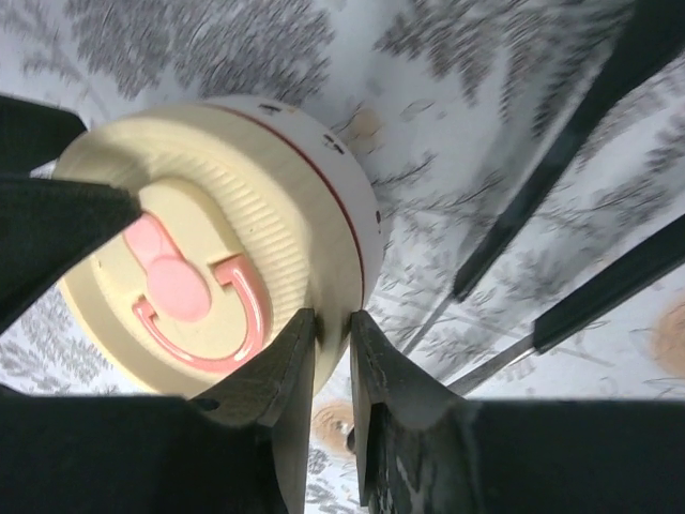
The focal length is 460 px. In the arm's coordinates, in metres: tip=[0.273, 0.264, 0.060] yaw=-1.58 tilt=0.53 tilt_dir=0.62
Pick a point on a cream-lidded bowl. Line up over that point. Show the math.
Cream-lidded bowl: pixel (253, 243)
Spot straight below the gripper: (378, 250)
Offset right in the image ≈ -0.023 m
Offset up in the image ≈ 0.025 m
Image right, in the arm's axes = (cos(yaw), sin(yaw)) = (cos(-1.58), sin(-1.58)) = (-0.009, -1.000)
Image up, in the arm's axes = (-sin(yaw), cos(yaw)) = (1.000, -0.009)
Move = offset right × image right + offset up × image up = -0.023 × (-0.009, -1.000) + 0.025 × (1.000, -0.009) = (0.025, 0.023) m
Goal = tip + move = (0.273, 0.264) + (0.025, 0.023) = (0.298, 0.287) m
Distance to move = √(0.025² + 0.023²) = 0.034 m
Lined up before moving (within 0.02 m)? 0.034 ≥ 0.02, so no
